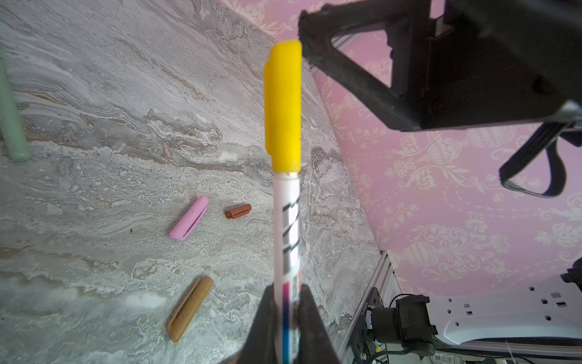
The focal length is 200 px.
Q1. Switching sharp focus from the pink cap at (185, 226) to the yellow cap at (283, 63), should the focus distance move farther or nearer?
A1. Nearer

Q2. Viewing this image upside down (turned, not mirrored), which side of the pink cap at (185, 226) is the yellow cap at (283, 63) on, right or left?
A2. Left

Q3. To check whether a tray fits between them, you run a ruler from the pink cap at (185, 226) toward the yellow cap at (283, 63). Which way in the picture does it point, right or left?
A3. Right

